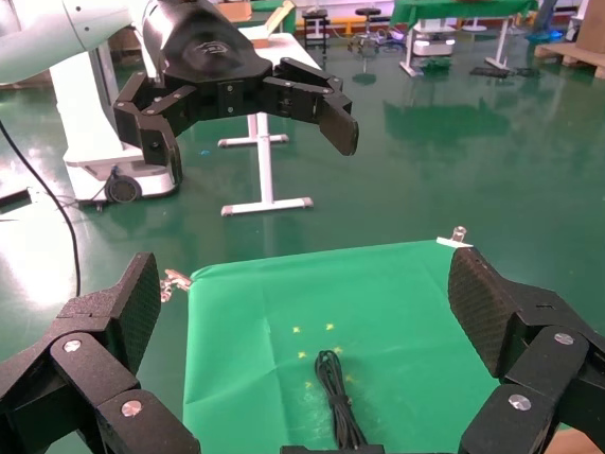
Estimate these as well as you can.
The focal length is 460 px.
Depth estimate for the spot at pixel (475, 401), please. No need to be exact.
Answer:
69 centimeters
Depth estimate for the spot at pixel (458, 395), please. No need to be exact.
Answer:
69 centimeters
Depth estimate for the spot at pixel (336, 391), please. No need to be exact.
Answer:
69 centimeters
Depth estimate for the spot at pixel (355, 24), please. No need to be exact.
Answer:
430 centimeters
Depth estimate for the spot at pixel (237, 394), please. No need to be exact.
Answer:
69 centimeters
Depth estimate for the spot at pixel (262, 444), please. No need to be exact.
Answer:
62 centimeters
